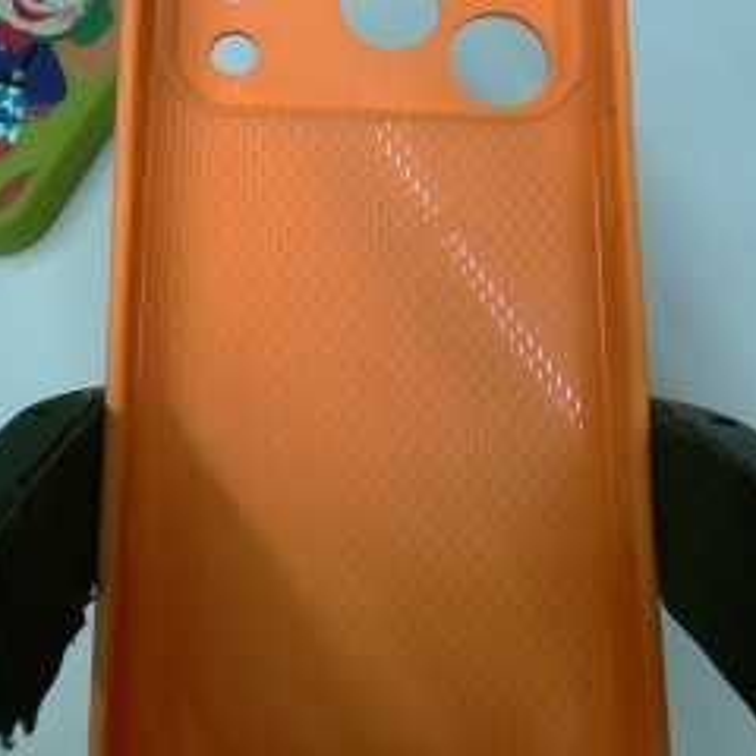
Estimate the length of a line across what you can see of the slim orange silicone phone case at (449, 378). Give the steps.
Real span ≈ 6.6 cm
Edges: (111, 378), (644, 378)
Apparent span = 644 - 111 = 533 px
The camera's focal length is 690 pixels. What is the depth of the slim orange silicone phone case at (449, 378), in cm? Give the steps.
Distance = focal length × real span / apparent span = 690 × 6.6 / 533 = 8.5 cm
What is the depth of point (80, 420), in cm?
8.0
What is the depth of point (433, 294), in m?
0.094
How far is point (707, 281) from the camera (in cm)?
17.6
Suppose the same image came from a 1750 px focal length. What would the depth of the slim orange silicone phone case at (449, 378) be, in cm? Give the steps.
Distance = focal length × real span / apparent span = 1750 × 6.6 / 533 = 21.7 cm
